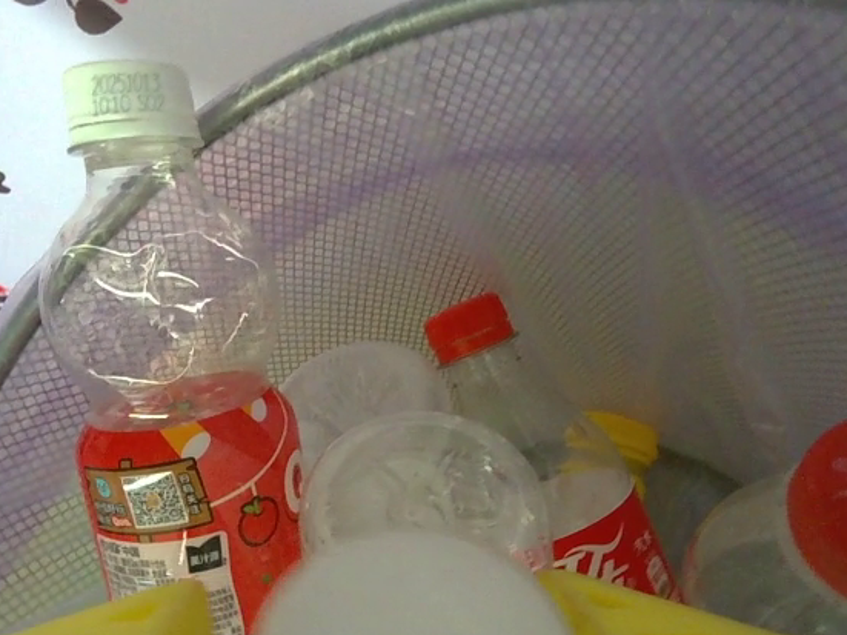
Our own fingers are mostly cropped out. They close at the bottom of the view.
the bin at (601, 185) lateral displacement from the gripper axis: Right by 62 mm.
gripper advance to level with the bin at (601, 185): 94 mm.
side offset from the gripper to the red-capped bottle at (478, 346): Right by 40 mm.
gripper advance to level with the red-capped bottle at (478, 346): 128 mm.
